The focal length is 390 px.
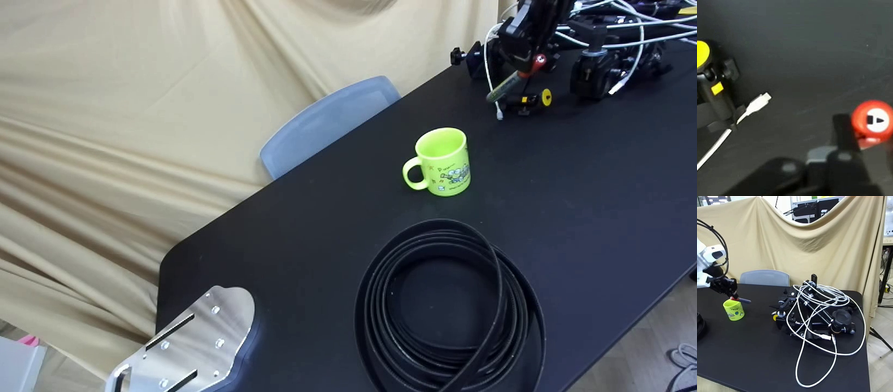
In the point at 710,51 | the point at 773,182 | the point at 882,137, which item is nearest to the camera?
the point at 773,182

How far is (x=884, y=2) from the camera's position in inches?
12.82

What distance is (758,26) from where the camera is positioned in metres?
0.356

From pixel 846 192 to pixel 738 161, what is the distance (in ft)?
1.248

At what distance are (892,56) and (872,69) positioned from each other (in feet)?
0.073

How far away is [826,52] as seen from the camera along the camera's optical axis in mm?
363

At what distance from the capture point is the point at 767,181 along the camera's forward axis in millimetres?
113

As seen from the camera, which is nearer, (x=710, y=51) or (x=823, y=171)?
(x=823, y=171)

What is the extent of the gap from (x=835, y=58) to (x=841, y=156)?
0.245 meters

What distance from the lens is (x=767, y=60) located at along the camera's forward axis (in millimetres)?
377

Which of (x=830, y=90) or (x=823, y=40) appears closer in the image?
(x=823, y=40)

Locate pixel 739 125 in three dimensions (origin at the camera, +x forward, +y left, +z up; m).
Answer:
(0.433, 0.061, -0.030)

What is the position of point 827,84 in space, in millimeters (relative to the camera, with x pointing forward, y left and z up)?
(383, -33, 14)

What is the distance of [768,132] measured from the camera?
0.433m

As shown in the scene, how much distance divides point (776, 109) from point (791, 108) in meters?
0.016

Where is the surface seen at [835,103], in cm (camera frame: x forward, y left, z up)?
(39.6, -4.2, -0.5)

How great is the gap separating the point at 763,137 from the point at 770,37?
0.420ft

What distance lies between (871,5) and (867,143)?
0.651ft

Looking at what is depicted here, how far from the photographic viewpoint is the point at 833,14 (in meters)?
0.339

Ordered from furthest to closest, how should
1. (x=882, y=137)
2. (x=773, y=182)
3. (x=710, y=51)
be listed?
1. (x=710, y=51)
2. (x=882, y=137)
3. (x=773, y=182)

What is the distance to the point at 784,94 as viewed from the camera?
15.69 inches

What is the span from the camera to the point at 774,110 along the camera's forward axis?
1.356ft

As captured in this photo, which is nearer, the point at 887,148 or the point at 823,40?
the point at 887,148
